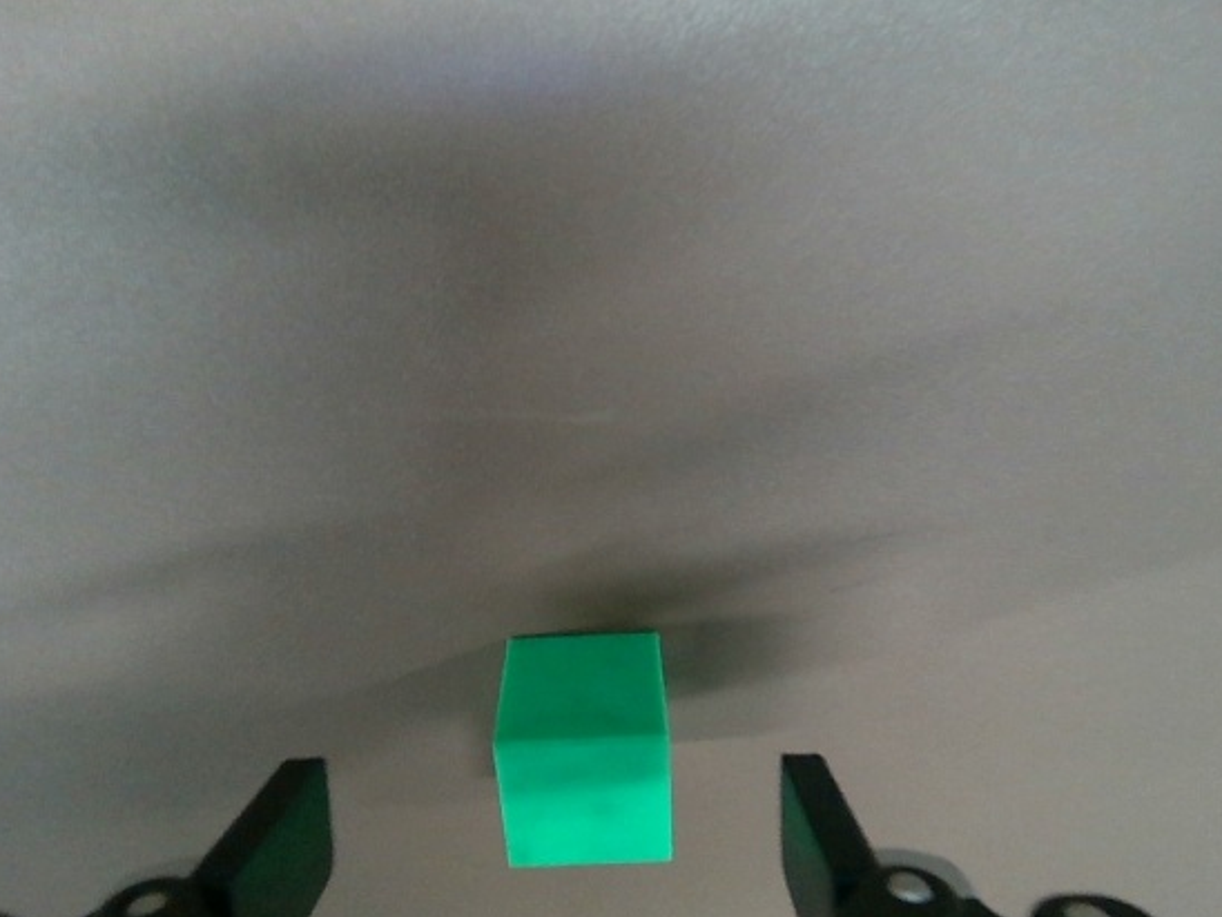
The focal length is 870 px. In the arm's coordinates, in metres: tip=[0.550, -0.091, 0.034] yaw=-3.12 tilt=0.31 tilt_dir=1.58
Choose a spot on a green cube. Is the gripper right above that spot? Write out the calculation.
Green cube: pixel (589, 746)
Spot straight below the gripper: (557, 743)
Gap right in the image ~ 0.006 m
Gap up in the image ~ 0.001 m
Image right, in the arm's axes = (cos(yaw), sin(yaw)) = (cos(-3.12), sin(-3.12)) = (-1.000, -0.022)
Image up, in the arm's axes = (-sin(yaw), cos(yaw)) = (0.022, -1.000)
Move = gap right * image right + gap up * image up = 0.006 * (-1.000, -0.022) + 0.001 * (0.022, -1.000) = (-0.006, -0.001) m
New position = tip + move = (0.550, -0.091) + (-0.006, -0.001) = (0.544, -0.092) m
Distance to move = sqrt((-0.006)**2 + (-0.001)**2) = 0.006 m
Lined up (within 0.02 m)? 0.006 < 0.02, so yes
